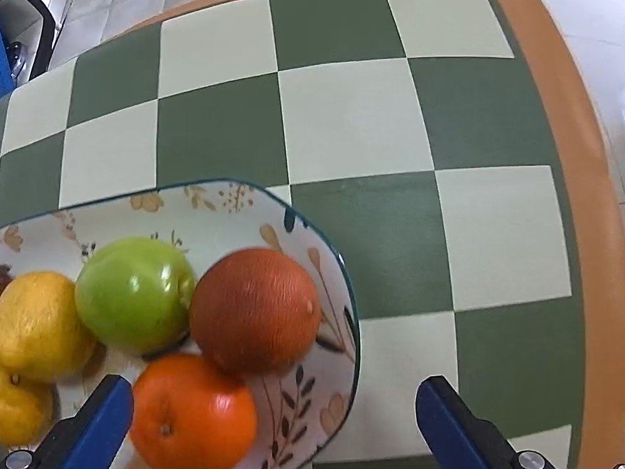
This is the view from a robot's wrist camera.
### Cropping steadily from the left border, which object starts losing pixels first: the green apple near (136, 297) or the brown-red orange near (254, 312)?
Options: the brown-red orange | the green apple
the green apple

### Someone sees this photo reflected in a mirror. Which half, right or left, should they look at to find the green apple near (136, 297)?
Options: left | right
right

